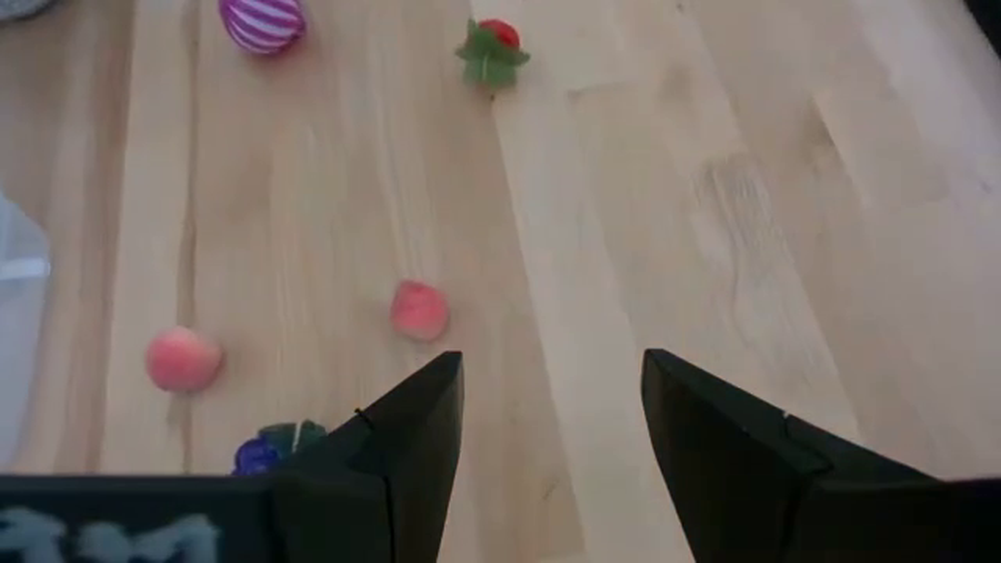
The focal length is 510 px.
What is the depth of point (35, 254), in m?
0.30
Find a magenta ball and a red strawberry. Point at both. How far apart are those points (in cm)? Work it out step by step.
Magenta ball: at (266, 22), depth ~ 30.9 cm
Red strawberry: at (505, 32), depth ~ 29.5 cm
Offset in the image plane ~ 14.8 cm
Depth offset = 30.9 - 29.5 = 1.4 cm
Straight-line distance = sqrt(offset in the image plane**2 + depth offset**2) = sqrt(14.8**2 + 1.4**2) = 14.9 cm
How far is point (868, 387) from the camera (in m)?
0.24
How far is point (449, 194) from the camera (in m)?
0.29
